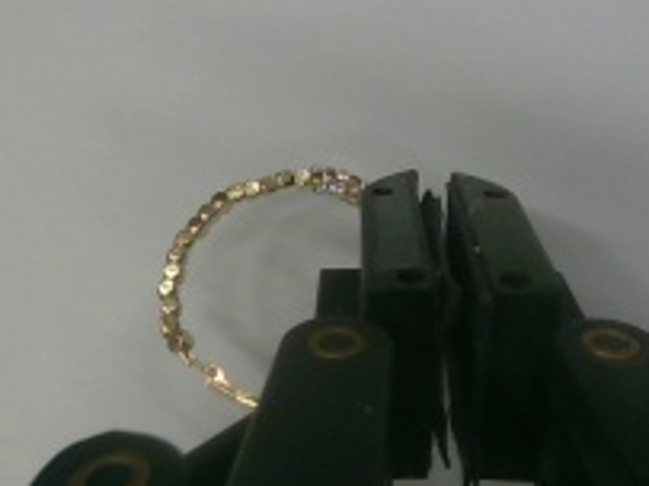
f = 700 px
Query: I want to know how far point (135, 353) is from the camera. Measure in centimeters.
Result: Around 13 cm.
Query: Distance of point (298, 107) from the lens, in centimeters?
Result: Around 14 cm.
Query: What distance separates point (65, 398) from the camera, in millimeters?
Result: Around 129 mm.
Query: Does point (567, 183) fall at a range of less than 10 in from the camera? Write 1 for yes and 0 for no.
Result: 1
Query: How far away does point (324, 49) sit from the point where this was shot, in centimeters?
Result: Around 15 cm.
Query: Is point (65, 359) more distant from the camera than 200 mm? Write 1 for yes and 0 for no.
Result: 0
